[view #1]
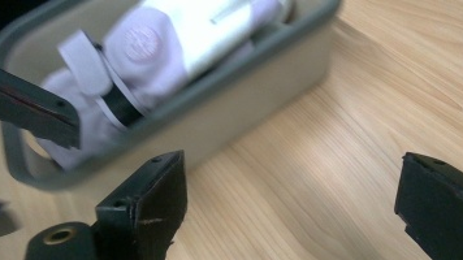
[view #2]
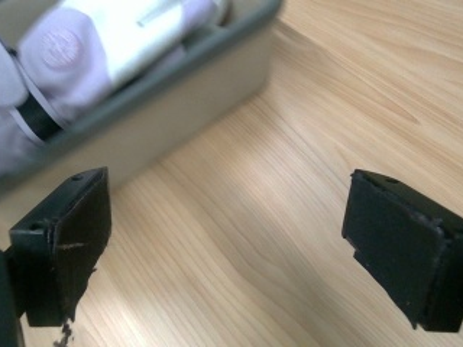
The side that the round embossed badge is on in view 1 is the left.
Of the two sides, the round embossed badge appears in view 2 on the left.
